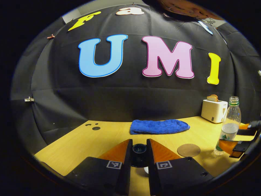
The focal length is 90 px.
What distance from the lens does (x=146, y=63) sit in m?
0.43

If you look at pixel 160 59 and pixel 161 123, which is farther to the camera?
pixel 161 123

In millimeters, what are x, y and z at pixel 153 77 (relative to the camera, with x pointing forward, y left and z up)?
(450, -120, 124)

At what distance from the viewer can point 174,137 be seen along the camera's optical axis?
0.34 meters

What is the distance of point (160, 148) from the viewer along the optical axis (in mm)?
99

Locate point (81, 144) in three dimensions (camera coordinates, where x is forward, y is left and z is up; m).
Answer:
(0.297, 0.230, -0.236)

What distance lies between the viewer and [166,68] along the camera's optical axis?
0.42m

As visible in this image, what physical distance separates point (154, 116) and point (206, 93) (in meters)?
0.44

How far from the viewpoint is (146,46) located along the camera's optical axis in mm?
402

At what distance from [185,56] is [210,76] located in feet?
0.85

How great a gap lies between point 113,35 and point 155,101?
52.5cm

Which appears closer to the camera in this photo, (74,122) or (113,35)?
(113,35)

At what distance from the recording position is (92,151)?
26.1cm

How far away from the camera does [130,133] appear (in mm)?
417

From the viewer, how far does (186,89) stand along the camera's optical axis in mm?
460

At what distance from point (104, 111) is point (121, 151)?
18.55 inches

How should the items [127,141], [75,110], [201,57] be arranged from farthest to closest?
1. [75,110]
2. [201,57]
3. [127,141]

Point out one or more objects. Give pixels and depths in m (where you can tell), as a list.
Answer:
- round brown coaster (188, 150): 0.212 m
- folded blue towel (159, 126): 0.453 m
- bottle (229, 123)
- white toaster (213, 109)
- dark teal teacup lid (139, 150): 0.113 m
- white teacup (146, 170)
